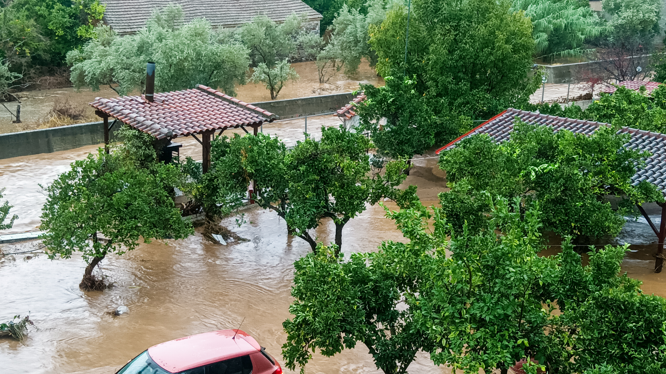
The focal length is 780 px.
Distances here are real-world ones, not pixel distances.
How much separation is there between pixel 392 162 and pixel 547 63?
33741 millimetres

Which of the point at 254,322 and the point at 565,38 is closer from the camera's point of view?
the point at 254,322

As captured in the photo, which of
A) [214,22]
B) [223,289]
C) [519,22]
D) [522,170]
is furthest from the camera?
[214,22]

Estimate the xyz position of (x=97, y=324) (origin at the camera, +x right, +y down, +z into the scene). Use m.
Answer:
(-4.82, 2.81, 15.89)

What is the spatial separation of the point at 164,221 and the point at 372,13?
90.9 ft

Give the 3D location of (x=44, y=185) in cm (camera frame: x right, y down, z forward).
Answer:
(-932, -6, 2530)

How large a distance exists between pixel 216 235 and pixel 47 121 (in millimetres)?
14872

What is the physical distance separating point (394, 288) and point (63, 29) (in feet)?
113

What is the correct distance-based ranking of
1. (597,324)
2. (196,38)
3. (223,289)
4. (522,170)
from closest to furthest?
1. (597,324)
2. (522,170)
3. (223,289)
4. (196,38)

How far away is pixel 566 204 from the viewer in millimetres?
15658

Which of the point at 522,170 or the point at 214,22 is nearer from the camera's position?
the point at 522,170

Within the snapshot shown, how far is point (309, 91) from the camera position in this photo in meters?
40.8

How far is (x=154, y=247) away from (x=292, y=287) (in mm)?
6750

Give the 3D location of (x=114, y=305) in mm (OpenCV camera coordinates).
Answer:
(-4699, 2568, 16749)

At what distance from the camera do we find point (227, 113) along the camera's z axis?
21.4 m

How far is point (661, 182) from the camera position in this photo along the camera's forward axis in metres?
18.0

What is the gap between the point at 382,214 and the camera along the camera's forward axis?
2360 cm

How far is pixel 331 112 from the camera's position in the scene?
3635 cm

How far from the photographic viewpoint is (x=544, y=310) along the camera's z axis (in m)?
9.41

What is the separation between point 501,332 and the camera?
337 inches

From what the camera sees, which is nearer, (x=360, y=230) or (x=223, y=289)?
(x=223, y=289)

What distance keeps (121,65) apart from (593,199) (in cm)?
2206

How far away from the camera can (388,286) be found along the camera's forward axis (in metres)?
9.66
